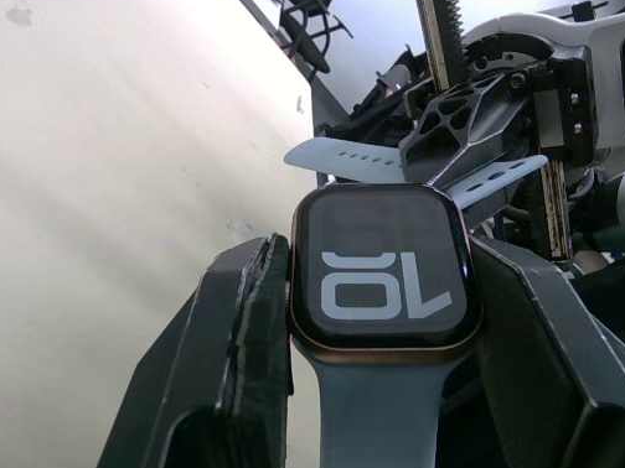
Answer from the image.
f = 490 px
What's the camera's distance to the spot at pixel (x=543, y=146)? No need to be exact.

16 cm

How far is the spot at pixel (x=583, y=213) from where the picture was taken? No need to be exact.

33 cm

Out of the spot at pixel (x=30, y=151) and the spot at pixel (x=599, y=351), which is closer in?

the spot at pixel (x=599, y=351)

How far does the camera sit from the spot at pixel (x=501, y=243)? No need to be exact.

9 cm

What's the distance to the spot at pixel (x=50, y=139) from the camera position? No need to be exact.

22 cm

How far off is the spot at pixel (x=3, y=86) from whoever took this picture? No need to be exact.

21 cm

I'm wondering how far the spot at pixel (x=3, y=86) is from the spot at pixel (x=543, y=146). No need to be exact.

22 cm

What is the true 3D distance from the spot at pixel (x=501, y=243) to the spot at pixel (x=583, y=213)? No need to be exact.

28 cm

